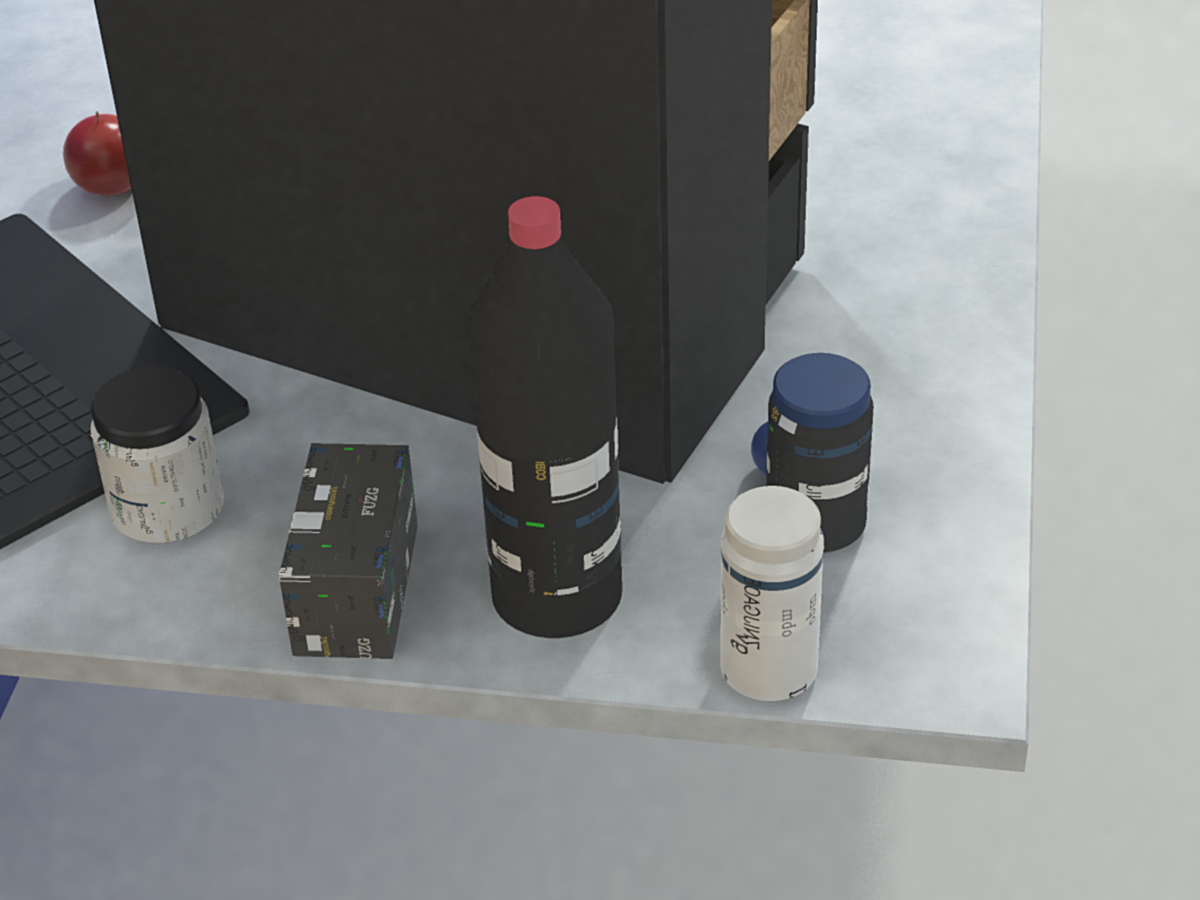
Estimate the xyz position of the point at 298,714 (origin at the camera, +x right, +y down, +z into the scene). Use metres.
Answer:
(-0.350, 0.307, 2.681)

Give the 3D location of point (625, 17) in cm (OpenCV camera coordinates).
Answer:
(1.5, -26.0, 138.8)

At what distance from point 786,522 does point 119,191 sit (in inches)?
29.80

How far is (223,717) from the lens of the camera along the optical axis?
2681mm

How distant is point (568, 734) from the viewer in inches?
104.13

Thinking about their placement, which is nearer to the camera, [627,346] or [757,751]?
[627,346]

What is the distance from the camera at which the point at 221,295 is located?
1720 millimetres

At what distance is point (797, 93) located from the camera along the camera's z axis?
1688mm

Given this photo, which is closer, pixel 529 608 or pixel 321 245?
pixel 529 608

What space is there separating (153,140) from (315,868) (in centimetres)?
109.5

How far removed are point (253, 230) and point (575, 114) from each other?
0.316 meters

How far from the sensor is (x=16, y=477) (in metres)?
1.633

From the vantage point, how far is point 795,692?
4.795 ft

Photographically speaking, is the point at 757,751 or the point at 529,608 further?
the point at 757,751

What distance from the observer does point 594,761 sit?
8.574 feet

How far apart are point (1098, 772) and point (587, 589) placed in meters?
1.251

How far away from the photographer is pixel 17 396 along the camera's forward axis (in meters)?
1.700

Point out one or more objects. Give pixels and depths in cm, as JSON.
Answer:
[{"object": "bottle", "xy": [547, 432], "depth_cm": 139.8}]
